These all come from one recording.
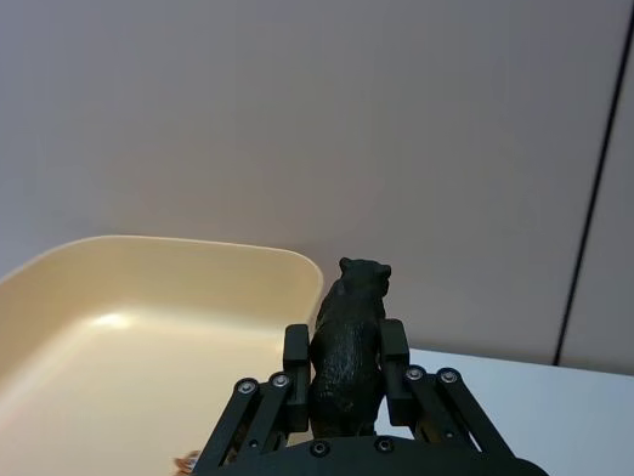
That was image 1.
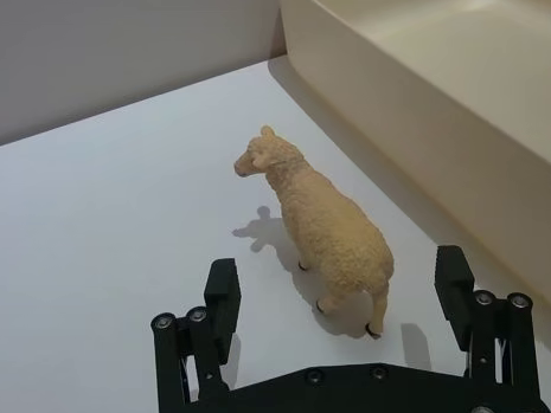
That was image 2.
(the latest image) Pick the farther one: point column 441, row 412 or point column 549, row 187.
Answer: point column 549, row 187
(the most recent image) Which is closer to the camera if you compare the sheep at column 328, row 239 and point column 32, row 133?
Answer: the sheep at column 328, row 239
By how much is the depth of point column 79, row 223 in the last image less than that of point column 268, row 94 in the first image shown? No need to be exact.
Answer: 8 cm
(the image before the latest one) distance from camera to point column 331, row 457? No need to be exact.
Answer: 11 cm
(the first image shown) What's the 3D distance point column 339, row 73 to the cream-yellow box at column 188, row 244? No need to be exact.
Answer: 19 cm
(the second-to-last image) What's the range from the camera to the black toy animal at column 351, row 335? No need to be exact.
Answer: 16 cm
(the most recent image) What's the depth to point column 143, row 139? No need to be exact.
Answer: 31 cm
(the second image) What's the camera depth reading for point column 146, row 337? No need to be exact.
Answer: 22 cm
